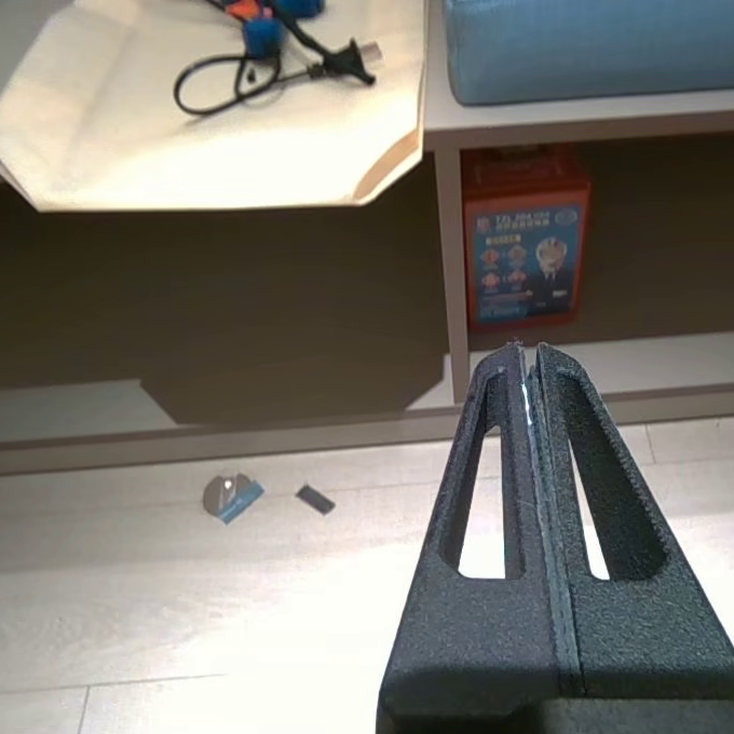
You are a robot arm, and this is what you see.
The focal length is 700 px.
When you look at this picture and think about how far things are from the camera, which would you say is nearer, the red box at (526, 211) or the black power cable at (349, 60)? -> That's the black power cable.
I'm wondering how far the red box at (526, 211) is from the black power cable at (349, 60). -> 24.3 cm
